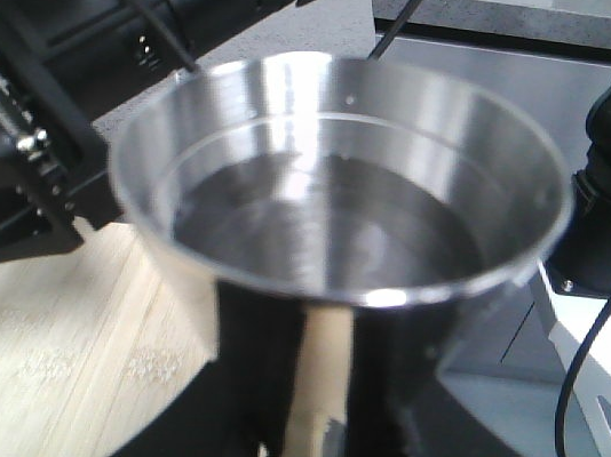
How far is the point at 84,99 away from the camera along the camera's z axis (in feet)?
0.680

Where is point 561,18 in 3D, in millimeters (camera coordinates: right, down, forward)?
(322, -264, 693)

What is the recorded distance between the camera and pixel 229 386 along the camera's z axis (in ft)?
0.252

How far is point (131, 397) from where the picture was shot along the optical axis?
8.82 inches

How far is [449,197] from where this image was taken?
0.110m

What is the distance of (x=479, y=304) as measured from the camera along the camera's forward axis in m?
0.062

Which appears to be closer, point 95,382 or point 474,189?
point 474,189

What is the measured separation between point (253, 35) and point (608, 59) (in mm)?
500

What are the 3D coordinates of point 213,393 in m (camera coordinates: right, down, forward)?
(-0.012, 0.022, 0.077)

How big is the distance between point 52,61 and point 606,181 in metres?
0.367

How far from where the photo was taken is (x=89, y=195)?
0.182 m

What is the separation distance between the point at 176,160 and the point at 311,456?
0.052 metres

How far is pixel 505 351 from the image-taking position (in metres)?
1.263

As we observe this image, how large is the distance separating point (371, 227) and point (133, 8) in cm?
13.8

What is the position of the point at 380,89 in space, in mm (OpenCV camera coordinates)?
(15, -27, 108)

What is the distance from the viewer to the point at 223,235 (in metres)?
0.112

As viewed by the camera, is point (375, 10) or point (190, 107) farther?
point (375, 10)

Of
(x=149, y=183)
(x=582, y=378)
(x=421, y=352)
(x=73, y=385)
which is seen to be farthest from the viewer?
(x=582, y=378)

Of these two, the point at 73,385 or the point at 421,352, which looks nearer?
the point at 421,352

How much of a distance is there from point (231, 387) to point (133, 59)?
167 mm

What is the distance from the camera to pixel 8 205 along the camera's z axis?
192 mm

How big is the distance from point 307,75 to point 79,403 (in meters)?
0.170

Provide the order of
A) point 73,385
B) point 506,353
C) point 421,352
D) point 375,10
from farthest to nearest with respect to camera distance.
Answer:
point 506,353, point 375,10, point 73,385, point 421,352
